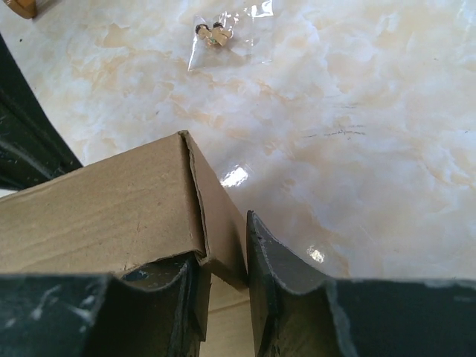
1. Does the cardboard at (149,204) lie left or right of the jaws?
left
